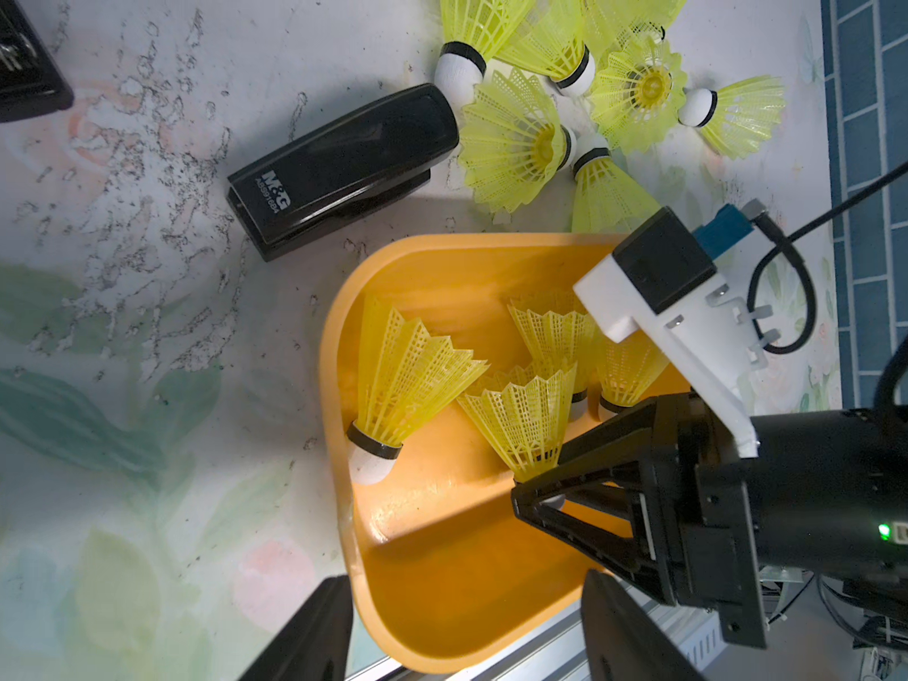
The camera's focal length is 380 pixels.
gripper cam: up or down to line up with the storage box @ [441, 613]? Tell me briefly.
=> I'd say down.
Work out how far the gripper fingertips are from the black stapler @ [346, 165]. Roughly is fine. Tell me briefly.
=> Distance is 15 centimeters.
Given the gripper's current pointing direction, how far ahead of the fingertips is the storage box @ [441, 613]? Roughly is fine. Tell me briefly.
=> Still 5 centimeters.
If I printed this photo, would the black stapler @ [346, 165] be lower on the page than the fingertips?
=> No.
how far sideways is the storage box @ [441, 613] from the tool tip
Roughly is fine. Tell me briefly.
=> Estimate: 1 centimeter to the left.
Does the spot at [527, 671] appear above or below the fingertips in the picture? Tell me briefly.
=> The spot at [527, 671] appears below the fingertips in the picture.
